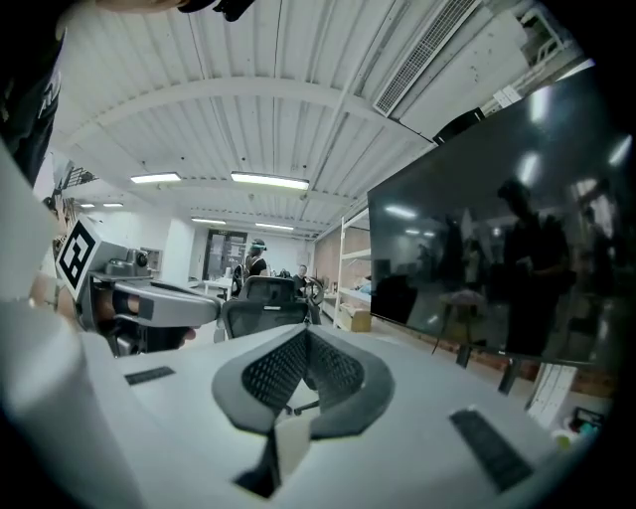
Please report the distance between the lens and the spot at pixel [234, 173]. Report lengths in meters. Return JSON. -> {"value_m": 1.91}
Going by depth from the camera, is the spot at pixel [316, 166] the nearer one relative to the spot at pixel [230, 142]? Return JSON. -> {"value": false}
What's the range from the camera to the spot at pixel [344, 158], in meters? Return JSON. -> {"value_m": 1.99}
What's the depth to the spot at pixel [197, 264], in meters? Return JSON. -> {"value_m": 4.65}
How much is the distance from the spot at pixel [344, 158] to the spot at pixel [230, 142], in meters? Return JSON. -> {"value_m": 1.69}
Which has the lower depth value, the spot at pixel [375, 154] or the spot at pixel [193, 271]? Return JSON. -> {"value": "spot at pixel [375, 154]"}
